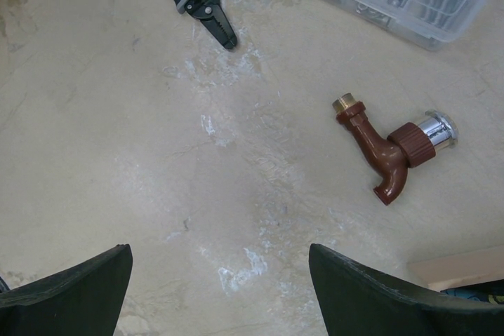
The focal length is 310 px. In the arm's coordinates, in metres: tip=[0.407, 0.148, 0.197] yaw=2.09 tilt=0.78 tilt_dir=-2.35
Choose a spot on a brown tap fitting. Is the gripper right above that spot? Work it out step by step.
Brown tap fitting: pixel (394, 153)
Where the gripper would land: (263, 207)
Error right in the picture ≈ 0.120 m
Error up in the picture ≈ 0.053 m
Picture right, in the arm's axes = (cos(yaw), sin(yaw)) = (cos(2.09), sin(2.09)) = (-0.496, 0.868)
Picture up, in the arm's axes = (-sin(yaw), cos(yaw)) = (-0.868, -0.496)
Move = error right × picture right + error up × picture up = 0.120 × (-0.496, 0.868) + 0.053 × (-0.868, -0.496) = (-0.106, 0.078) m
New position = tip + move = (0.407, 0.148) + (-0.106, 0.078) = (0.301, 0.226) m
Length of the move = √((-0.106)² + 0.078²) = 0.132 m
Lined up (within 0.02 m)? 0.132 ≥ 0.02, so no
